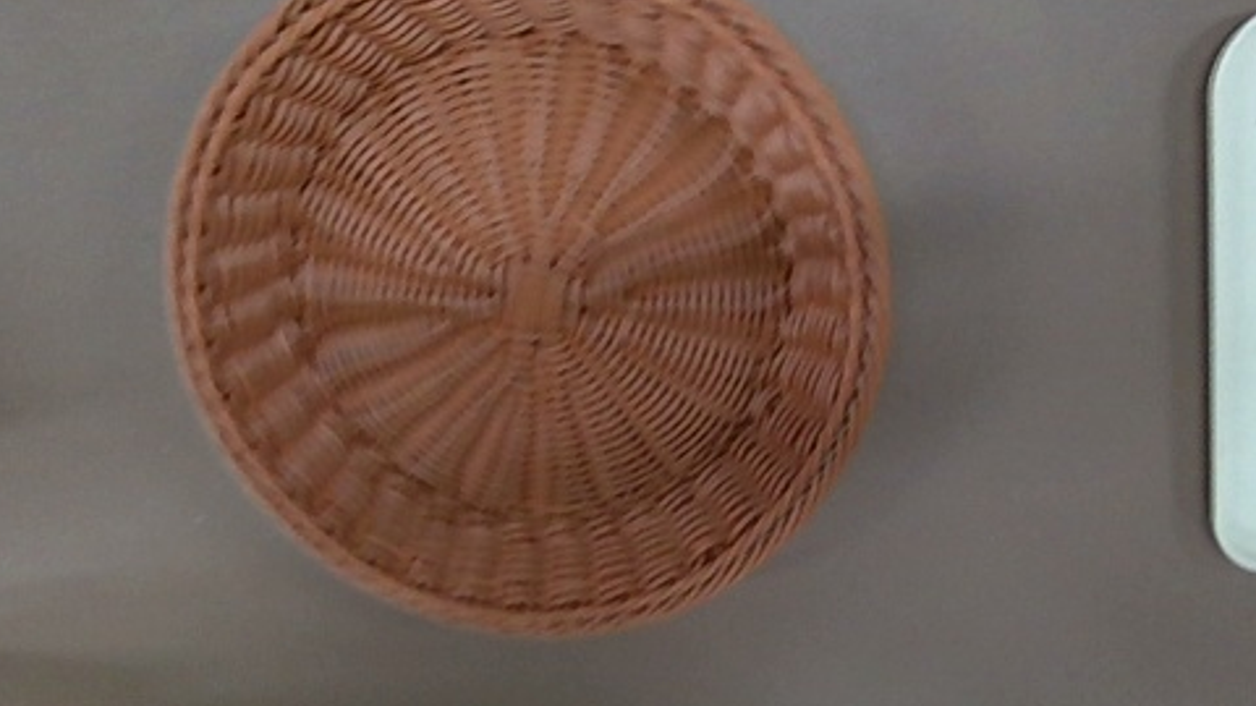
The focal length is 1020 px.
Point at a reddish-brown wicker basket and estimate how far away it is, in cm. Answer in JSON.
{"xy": [532, 281], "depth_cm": 44.5}
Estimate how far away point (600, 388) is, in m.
0.463
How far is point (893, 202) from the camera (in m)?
0.447
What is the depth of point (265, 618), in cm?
52.3
